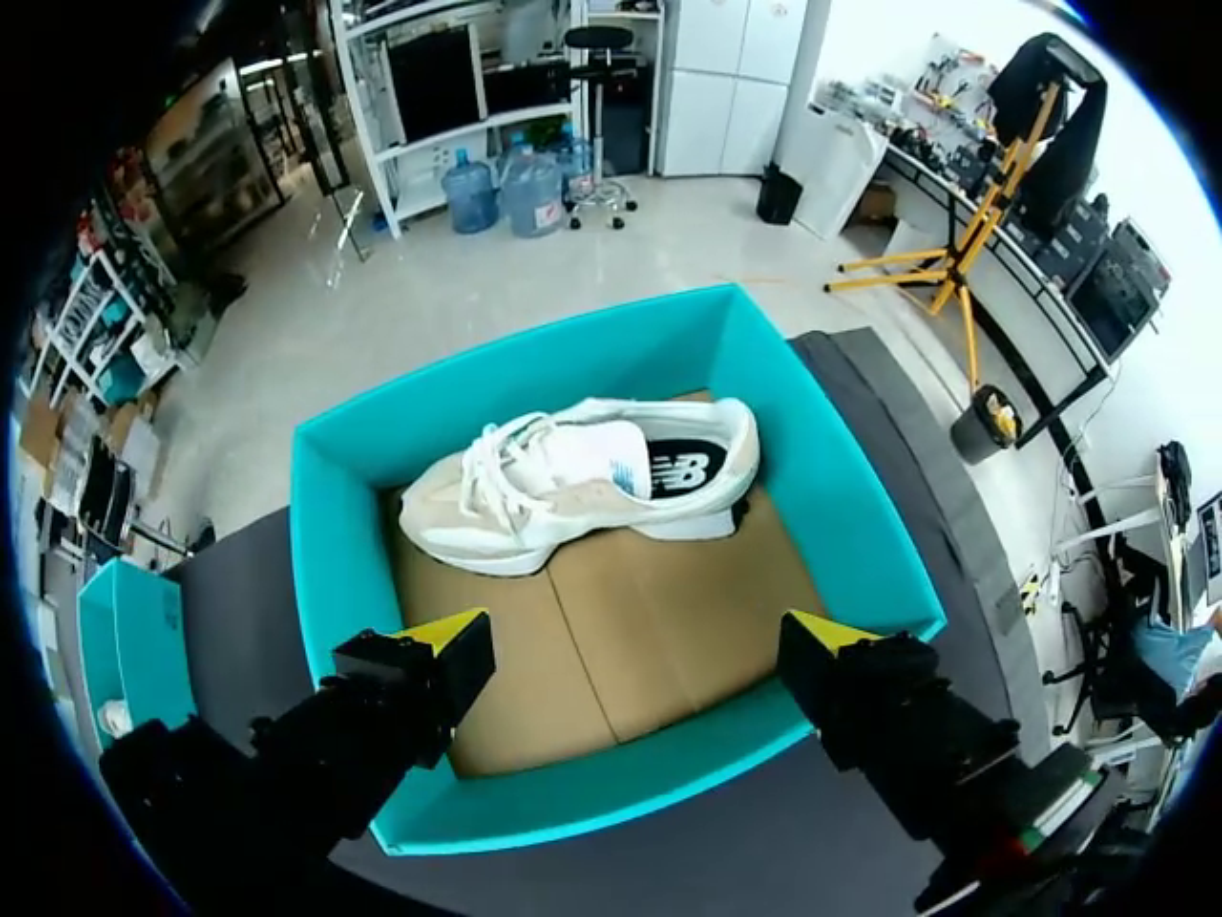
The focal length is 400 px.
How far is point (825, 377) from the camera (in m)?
0.44
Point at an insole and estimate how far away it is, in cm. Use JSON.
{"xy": [684, 467], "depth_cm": 31.9}
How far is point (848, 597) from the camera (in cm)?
28.1
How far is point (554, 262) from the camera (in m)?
1.64
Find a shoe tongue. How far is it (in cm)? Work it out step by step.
Position in the image: (575, 453)
Endpoints: (527, 459), (648, 459)
Apparent size = 648 - 527 = 121 px
Actual size: about 8.3 cm
Distance = focal length * actual size / apparent size = 400 * 8.3 / 121 = 27.4 cm
